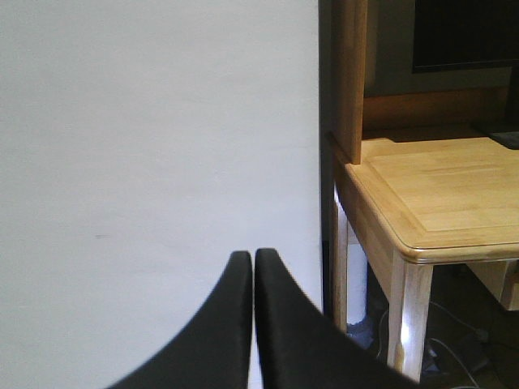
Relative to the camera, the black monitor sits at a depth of 75.4 cm.
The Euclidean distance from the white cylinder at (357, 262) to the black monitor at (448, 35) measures 64.5 cm.
